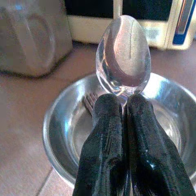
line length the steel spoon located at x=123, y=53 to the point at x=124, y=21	29 mm
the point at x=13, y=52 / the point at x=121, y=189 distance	239 mm
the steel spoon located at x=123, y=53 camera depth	123 mm
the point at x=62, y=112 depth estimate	201 mm
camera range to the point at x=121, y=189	63 mm
